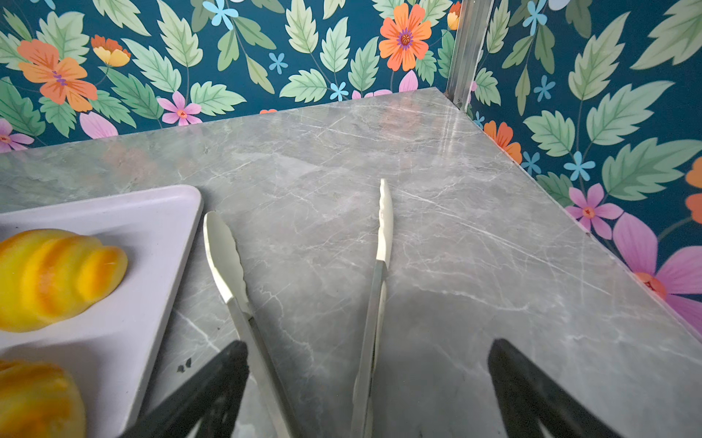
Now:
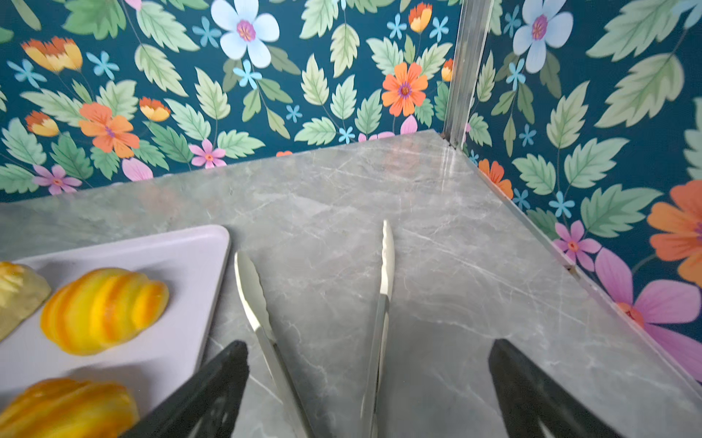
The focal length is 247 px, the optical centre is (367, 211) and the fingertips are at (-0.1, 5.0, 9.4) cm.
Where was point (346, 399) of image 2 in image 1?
[335, 380]
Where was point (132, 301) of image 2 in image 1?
[76, 268]
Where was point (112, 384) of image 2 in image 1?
[44, 366]
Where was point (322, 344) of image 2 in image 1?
[308, 317]
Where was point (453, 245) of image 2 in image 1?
[459, 208]
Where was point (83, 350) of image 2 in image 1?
[18, 325]
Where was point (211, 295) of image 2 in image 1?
[177, 263]
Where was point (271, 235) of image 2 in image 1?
[251, 197]
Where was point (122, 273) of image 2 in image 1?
[65, 236]
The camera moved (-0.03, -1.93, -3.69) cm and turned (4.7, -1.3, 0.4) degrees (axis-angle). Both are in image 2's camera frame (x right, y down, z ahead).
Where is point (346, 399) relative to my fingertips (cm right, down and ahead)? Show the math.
Same point in image 1: (335, 380)
Lens distortion: small, but non-square pixels can throw off triangulation
Depth by eye ≈ 18.5 cm
Right of the camera ≈ -1.6 cm
Down from the camera ≈ 13.3 cm
From the fingertips = (right, down, depth) - fingertips = (-1.6, 13.3, 18.5) - (-0.1, 5.0, 9.4) = (-1.5, 8.3, 9.1) cm
Between the fingers? no
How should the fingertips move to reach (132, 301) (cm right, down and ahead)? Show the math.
Same point in image 1: (76, 268)
Lens distortion: small
Without the rotation = (76, 268) rotated by (-4.7, 1.3, -0.4) degrees = (83, 290)
Shift in x = 83 - 132 = -49 px
Pixels from centre = 83 - 367 = -284 px
Depth = (focal length · move right - pixels from centre · move ahead) / shift = (247 · (-0.03) - (-284) · (-3.69)) / (-49) = (-7.41 - 1047.96) / (-49) = -1055.37 / (-49) = 21.5 cm
Right of the camera ≈ -20.6 cm
Down from the camera ≈ 7.4 cm
From the fingertips = (right, down, depth) - fingertips = (-20.6, 7.4, 21.5) - (-0.1, 5.0, 9.4) = (-20.5, 2.4, 12.1) cm
Between the fingers? no
